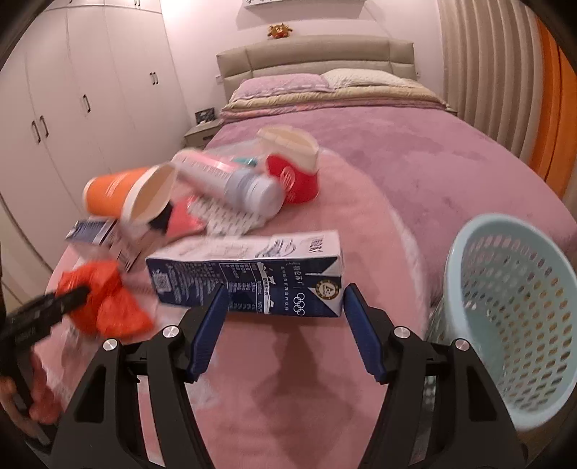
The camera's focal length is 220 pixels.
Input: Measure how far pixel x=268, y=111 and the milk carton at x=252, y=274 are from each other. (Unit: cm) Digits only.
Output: 144.5
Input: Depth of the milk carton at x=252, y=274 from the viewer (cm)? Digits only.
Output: 11.3
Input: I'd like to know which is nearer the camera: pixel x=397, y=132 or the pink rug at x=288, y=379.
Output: pink rug at x=288, y=379
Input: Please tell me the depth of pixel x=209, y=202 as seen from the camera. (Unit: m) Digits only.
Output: 0.236
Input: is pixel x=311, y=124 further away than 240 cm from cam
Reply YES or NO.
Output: NO
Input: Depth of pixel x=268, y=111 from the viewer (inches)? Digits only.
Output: 50.9
